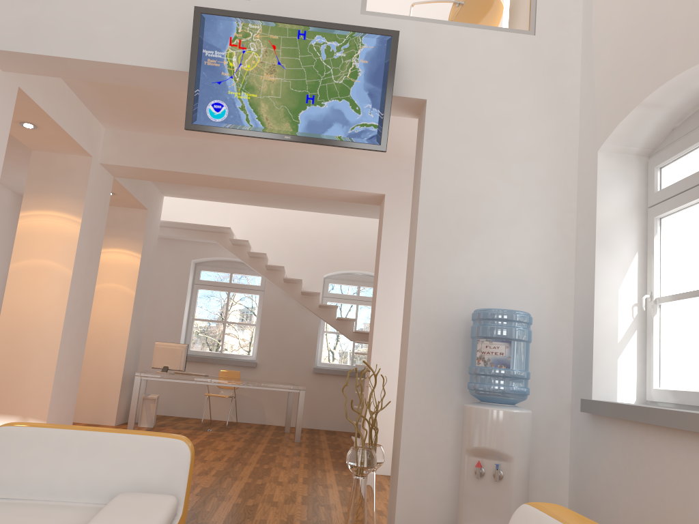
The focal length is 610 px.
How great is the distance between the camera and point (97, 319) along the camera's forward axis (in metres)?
8.30

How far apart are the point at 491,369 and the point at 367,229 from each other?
7224mm

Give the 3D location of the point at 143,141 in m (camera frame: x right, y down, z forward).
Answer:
(-2.28, -1.33, 6.67)

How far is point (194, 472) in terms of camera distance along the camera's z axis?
5.44m

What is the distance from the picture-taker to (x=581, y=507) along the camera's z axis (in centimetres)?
373

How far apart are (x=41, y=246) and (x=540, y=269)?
493 centimetres

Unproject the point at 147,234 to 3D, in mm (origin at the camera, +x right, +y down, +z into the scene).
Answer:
(-2899, -397, 8701)

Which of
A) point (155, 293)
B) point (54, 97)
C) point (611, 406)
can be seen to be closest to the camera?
point (611, 406)

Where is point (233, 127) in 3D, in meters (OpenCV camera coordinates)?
(-0.80, -0.92, 4.14)

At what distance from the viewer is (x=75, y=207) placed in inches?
248

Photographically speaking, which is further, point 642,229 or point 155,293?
point 155,293

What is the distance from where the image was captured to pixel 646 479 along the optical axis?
3.08m

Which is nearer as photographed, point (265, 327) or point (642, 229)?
point (642, 229)

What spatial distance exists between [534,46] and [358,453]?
3.16 m

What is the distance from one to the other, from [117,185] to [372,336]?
12.1 ft

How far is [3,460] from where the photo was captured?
2649 mm

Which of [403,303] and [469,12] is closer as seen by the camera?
[469,12]

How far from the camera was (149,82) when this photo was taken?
4.50 metres

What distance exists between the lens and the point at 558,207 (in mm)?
4263

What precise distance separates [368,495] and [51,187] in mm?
4592

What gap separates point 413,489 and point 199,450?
3.55 m

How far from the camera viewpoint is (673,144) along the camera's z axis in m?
3.76

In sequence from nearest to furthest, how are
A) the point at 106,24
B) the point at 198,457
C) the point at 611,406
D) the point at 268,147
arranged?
the point at 611,406, the point at 106,24, the point at 198,457, the point at 268,147
